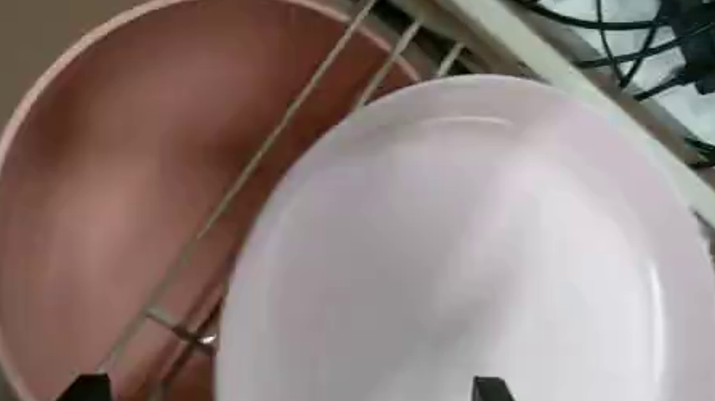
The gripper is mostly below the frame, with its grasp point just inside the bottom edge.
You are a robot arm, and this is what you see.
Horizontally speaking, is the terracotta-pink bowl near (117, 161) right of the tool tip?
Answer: No.
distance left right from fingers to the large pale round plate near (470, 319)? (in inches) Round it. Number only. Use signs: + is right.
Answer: 2
